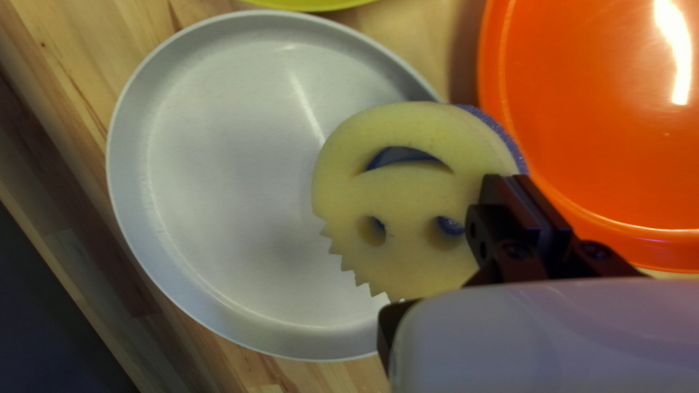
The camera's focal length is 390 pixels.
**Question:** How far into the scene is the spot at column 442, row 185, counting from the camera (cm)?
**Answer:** 15.9 centimeters.

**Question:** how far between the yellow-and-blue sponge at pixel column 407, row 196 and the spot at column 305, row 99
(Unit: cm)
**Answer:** 11.5 centimeters.

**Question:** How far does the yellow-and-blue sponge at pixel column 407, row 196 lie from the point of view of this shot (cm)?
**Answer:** 16.5 centimeters.

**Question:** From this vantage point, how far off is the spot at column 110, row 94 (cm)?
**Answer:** 26.9 centimeters.

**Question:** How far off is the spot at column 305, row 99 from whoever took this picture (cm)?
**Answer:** 24.6 centimeters.

